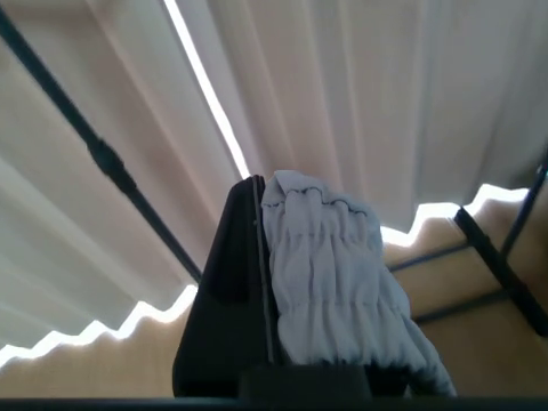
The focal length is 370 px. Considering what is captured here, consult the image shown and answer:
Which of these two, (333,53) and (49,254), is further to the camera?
(49,254)

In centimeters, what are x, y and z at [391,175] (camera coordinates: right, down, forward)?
(29.2, -7.9, 98.9)

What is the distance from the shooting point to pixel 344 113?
0.805m

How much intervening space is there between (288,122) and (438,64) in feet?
1.063

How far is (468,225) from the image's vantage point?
1172mm

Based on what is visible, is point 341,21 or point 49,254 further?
point 49,254

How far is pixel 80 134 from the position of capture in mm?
446

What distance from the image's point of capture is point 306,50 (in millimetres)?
648

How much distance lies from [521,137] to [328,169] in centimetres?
53.1

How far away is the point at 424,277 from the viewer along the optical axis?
1129mm

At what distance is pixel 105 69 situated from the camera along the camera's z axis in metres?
0.600

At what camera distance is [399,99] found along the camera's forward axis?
79.8 centimetres

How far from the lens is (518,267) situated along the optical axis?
1087 millimetres

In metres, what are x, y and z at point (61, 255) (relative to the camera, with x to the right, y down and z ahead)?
(-0.557, 0.128, 0.923)

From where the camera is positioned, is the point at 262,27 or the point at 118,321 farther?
the point at 118,321

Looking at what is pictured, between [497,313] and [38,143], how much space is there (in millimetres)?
1154

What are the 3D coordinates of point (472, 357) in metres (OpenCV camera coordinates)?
(0.494, 0.384, 0.992)

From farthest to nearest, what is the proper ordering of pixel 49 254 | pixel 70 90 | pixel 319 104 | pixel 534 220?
pixel 534 220, pixel 49 254, pixel 319 104, pixel 70 90

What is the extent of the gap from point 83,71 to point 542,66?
0.930 meters

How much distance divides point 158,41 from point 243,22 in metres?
0.148

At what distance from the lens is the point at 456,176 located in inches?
43.08

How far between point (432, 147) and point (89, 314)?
109.5 cm

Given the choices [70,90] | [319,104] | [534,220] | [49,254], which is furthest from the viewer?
[534,220]
